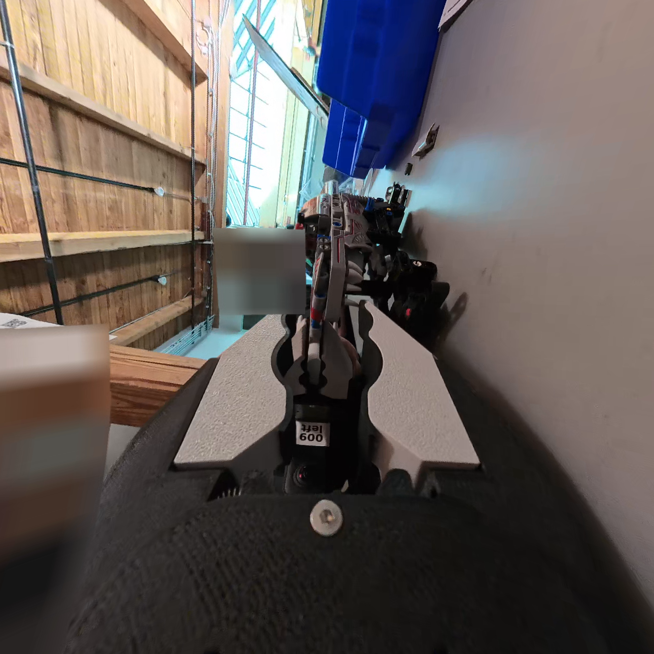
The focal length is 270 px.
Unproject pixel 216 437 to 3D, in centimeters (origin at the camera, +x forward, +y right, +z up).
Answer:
(6.8, -2.7, -2.7)

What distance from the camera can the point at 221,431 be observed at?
0.069 m

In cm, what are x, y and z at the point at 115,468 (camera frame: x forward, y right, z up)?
(6.3, -4.9, -3.3)

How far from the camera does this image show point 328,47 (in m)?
0.244

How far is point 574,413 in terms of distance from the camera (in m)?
0.066

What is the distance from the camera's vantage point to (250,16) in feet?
14.554

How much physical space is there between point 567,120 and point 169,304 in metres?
5.493

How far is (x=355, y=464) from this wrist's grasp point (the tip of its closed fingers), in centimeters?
21.0

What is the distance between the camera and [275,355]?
3.70 inches

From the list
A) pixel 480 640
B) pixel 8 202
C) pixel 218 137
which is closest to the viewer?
pixel 480 640

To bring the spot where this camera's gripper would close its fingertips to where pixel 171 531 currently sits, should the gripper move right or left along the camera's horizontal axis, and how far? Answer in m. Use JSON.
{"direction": "left", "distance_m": 0.027}

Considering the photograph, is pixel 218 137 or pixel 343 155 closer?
pixel 343 155

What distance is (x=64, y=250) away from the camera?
2.485 m

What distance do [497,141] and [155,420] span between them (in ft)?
0.551

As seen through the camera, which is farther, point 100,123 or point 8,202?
point 100,123

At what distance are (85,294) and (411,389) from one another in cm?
414.4

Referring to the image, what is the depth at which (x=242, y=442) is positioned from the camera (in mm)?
66

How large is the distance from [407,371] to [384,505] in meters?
0.044

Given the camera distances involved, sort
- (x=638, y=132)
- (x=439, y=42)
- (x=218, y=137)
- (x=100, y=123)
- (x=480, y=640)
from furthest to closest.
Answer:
(x=218, y=137) > (x=100, y=123) > (x=439, y=42) > (x=638, y=132) > (x=480, y=640)

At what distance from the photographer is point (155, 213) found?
4.041m

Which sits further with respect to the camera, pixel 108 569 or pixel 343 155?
pixel 343 155

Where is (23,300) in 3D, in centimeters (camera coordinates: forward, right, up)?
(246.4, -272.4, 23.4)

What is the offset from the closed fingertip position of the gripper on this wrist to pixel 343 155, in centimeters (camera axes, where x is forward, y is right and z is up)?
(29.2, 2.7, 26.4)

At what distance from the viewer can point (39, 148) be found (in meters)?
2.411

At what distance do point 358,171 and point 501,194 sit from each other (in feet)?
1.181

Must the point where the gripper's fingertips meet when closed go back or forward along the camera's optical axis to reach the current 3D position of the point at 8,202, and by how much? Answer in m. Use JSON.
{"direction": "forward", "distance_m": 2.086}

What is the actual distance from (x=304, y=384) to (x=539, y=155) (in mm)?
200
